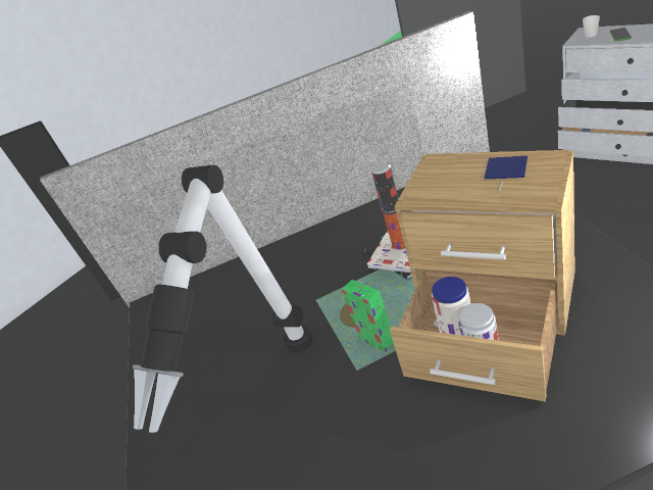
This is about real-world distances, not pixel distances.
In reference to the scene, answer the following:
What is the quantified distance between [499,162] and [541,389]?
1.583 ft

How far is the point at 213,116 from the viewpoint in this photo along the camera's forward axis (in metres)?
1.550

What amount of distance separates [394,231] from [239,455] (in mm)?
711

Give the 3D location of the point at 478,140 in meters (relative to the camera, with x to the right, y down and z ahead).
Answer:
(0.528, -0.364, 1.850)

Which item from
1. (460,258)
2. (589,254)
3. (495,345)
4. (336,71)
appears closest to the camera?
(495,345)

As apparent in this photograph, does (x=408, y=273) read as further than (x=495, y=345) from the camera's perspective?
Yes

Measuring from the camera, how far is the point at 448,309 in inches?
45.64

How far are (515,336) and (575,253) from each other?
0.332m

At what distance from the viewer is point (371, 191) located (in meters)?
1.832

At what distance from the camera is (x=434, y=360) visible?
112.9cm

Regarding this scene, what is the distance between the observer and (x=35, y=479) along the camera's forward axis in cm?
233.6

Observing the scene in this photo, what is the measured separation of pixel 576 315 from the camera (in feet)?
4.003

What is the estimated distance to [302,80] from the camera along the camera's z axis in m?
1.569

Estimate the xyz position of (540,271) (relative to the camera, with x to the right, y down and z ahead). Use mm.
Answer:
(439, 53, 1086)

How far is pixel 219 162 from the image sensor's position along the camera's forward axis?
5.333 ft

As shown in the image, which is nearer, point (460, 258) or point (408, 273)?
point (460, 258)

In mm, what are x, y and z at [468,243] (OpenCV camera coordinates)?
(300, -3, 1118)

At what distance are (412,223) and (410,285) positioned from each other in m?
0.353

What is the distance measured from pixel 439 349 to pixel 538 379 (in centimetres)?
19.7

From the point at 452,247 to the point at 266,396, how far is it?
57.1cm

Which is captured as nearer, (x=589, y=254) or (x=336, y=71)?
(x=589, y=254)

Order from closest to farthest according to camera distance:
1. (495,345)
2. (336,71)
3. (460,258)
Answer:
1. (495,345)
2. (460,258)
3. (336,71)

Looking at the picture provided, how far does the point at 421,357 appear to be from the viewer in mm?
1140
